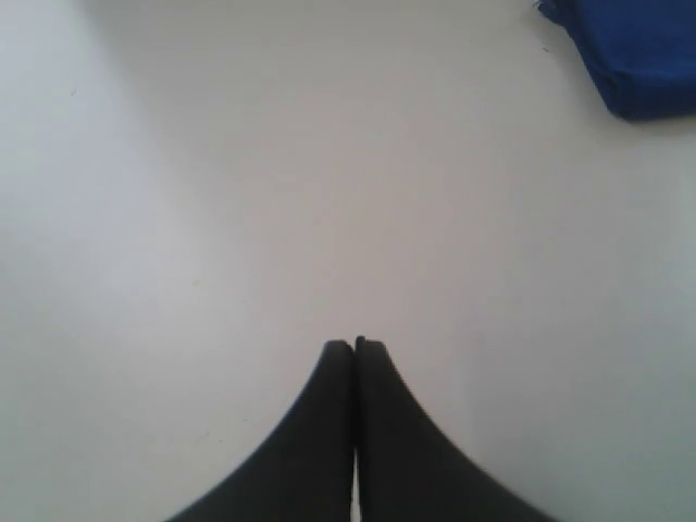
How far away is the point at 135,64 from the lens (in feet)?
1.49

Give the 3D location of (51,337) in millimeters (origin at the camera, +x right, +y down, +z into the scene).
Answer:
(-148, 51, 272)

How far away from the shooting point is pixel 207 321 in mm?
264

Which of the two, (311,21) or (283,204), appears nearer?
(283,204)

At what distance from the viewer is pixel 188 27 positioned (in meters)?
0.48

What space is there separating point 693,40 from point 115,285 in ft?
1.22

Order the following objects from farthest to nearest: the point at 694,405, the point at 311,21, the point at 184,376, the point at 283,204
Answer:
the point at 311,21 > the point at 283,204 > the point at 184,376 > the point at 694,405

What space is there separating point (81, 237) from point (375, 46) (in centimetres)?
25.2

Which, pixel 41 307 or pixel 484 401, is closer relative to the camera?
pixel 484 401

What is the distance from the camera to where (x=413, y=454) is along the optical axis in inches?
2.91

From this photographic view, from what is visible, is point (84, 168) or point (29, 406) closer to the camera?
point (29, 406)

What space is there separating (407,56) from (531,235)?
0.19 metres

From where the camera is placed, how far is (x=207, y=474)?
0.706 feet

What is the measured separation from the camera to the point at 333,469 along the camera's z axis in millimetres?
70

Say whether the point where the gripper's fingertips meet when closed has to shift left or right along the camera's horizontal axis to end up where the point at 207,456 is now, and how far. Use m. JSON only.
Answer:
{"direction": "left", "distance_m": 0.058}

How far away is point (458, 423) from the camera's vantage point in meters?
0.21

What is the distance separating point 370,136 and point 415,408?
27.0 centimetres

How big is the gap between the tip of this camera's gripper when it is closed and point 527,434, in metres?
0.12

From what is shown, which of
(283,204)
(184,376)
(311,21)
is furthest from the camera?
(311,21)

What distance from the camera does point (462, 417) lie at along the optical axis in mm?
213

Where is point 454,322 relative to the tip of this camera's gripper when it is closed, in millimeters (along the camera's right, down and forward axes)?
(47, 7, 122)

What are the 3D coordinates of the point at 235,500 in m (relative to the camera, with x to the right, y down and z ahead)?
(-0.013, 0.031, 0.062)

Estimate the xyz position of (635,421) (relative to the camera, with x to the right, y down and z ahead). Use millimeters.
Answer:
(108, 69, 203)

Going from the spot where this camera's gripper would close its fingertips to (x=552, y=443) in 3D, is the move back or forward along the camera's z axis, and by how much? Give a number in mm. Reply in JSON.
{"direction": "forward", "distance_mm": 82}

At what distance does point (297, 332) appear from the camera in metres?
0.25

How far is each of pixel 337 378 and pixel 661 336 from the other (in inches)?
7.23

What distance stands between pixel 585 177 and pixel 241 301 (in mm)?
192
